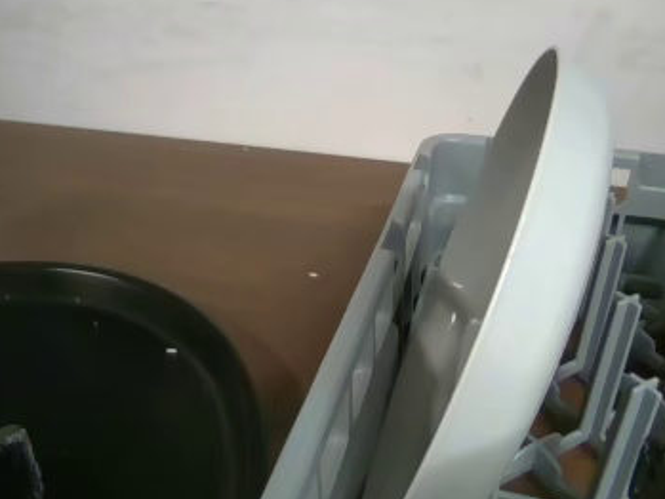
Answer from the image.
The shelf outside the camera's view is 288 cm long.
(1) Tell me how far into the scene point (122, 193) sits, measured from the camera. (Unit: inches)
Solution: 22.8 in
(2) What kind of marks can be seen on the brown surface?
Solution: A few small white specks
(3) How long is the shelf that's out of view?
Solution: 288 cm
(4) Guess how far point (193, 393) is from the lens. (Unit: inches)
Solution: 13.6 in
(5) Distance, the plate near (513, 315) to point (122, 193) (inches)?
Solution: 19.7 in
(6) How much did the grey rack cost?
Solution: The photo doesn't show what the rack cost, so I can't tell.
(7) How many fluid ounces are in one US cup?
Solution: 8 fluid ounces
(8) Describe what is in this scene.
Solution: A grey plastic rack stands on a brown surface, with a pale round dish propped upright in it. A dark round dish or tray with a raised rim lies to the left, and a pale wall is behind everything.
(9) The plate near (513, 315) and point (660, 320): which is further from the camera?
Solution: point (660, 320)
